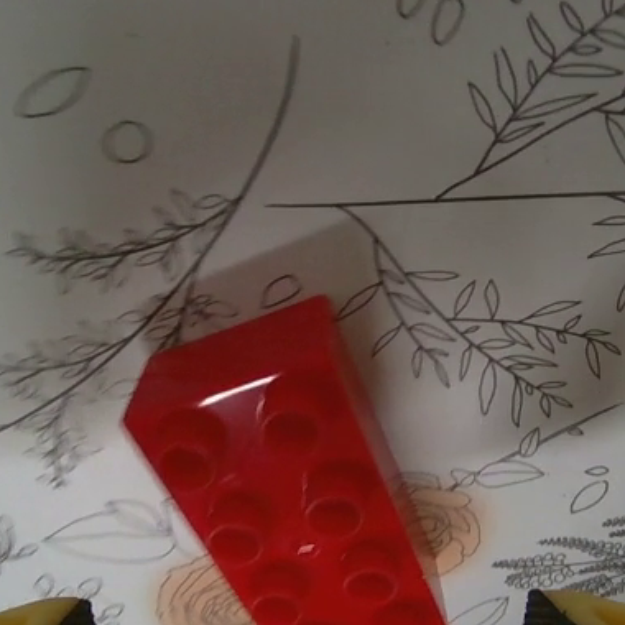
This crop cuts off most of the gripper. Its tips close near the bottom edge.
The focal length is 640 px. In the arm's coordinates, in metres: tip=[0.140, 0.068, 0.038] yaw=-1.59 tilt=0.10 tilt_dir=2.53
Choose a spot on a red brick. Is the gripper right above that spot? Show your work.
Red brick: pixel (290, 486)
Going straight down, the gripper lands at: (312, 568)
Offset right in the picture ≈ -0.003 m
Offset up in the picture ≈ 0.016 m
Picture right, in the arm's axes = (cos(yaw), sin(yaw)) = (cos(-1.59), sin(-1.59)) = (-0.019, -1.000)
Picture up, in the arm's axes = (-sin(yaw), cos(yaw)) = (1.000, -0.019)
Move = offset right × picture right + offset up × picture up = -0.003 × (-0.019, -1.000) + 0.016 × (1.000, -0.019) = (0.016, 0.003) m
Target = tip + move = (0.140, 0.068) + (0.016, 0.003) = (0.156, 0.071) m
Distance to move = √(0.016² + 0.003²) = 0.016 m
Lined up (within 0.02 m)? 0.016 < 0.02, so yes
